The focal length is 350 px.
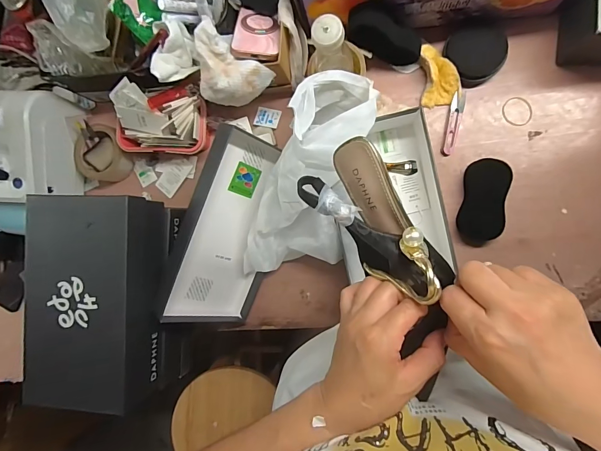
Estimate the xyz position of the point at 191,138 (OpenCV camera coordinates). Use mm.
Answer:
(-181, -144, 588)

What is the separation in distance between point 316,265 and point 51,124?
513mm

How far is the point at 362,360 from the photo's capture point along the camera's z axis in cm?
26.0

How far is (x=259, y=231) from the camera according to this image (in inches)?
22.47

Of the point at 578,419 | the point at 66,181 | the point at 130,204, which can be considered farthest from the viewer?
the point at 66,181

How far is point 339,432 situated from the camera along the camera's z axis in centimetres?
26.8

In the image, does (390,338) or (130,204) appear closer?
(390,338)

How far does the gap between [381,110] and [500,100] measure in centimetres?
19.1

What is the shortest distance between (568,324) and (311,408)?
195mm

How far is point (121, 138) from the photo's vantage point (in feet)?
2.063

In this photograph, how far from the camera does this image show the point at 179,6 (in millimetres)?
512

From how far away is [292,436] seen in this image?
284 mm

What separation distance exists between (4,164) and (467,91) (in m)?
0.759

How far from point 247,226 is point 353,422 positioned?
1.295 ft

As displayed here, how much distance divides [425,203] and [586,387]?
39.6 cm

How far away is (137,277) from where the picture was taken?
1.642ft

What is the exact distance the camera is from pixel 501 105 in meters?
0.558

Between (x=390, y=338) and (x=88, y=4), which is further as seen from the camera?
(x=88, y=4)

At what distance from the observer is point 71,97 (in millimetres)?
690

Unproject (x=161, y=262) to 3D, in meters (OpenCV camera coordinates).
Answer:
(-0.220, 0.058, 0.562)

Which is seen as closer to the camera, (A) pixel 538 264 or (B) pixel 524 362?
(B) pixel 524 362

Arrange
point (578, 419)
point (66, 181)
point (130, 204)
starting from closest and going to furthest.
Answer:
point (578, 419)
point (130, 204)
point (66, 181)

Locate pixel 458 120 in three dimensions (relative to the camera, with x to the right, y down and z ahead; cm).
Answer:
(25.8, -17.2, 56.6)
